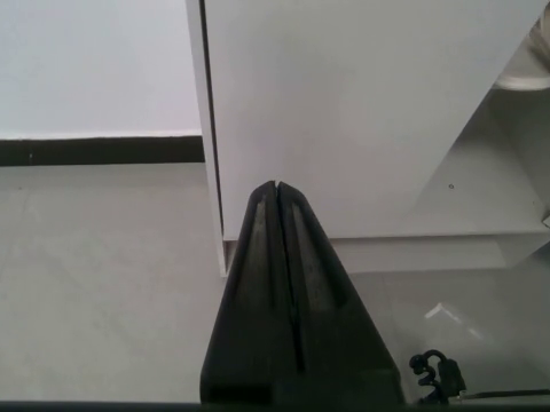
1. The floor located at (x=30, y=287) is it farther from camera than point (x=95, y=160)? Answer in JSON.
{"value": false}
2. Guess how far point (x=47, y=239) is from the lens. [centimeters] No need to be exact. Answer in JSON.
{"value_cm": 65}
3. How far off is point (x=182, y=229) from the floor located at (x=30, y=287)? [centimeters] No need to be exact. Answer in JSON.
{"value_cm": 28}
